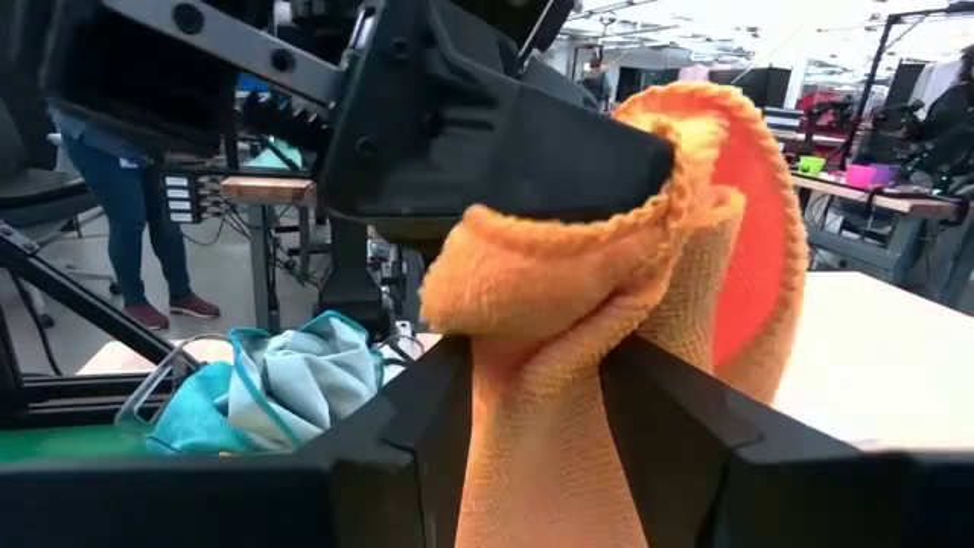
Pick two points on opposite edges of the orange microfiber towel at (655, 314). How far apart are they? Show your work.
True span ≈ 7.4 cm
Edges: (472, 341), (800, 294)
Apparent span = √((800 − 472)² + (341 − 294)²) = 331 px
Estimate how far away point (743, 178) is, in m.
0.105
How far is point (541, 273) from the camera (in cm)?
9.2
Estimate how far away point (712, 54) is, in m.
4.416
